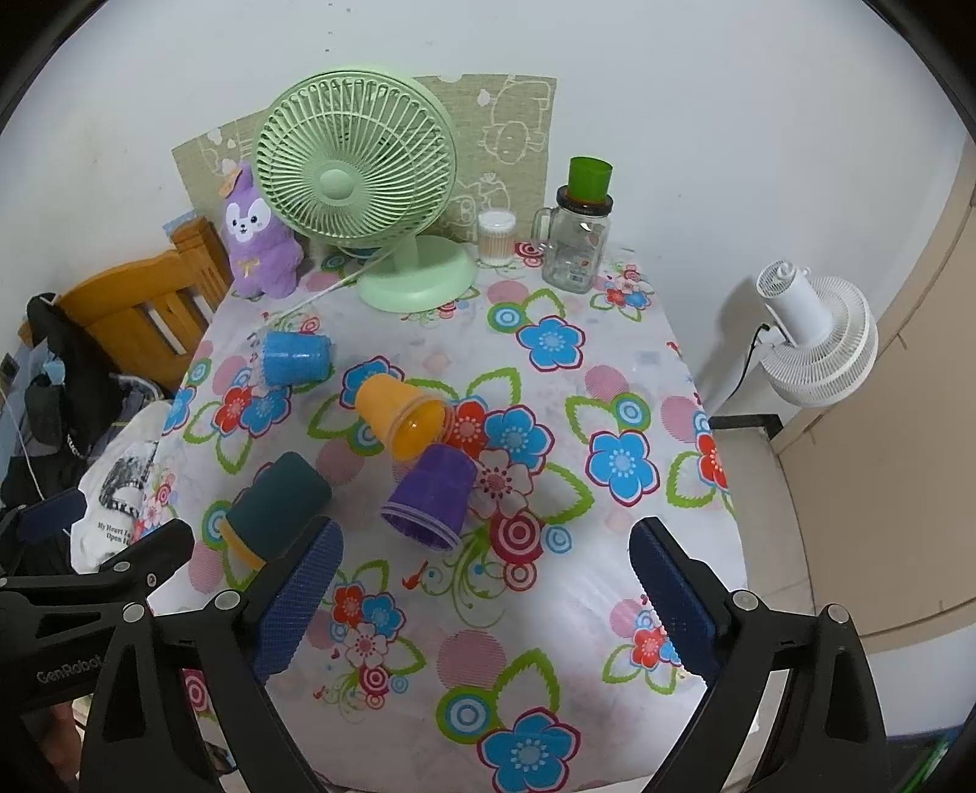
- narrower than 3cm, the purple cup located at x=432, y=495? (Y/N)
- N
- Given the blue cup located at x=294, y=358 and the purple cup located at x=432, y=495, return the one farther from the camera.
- the blue cup
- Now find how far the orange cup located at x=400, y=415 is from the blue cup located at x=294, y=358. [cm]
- 17.1cm
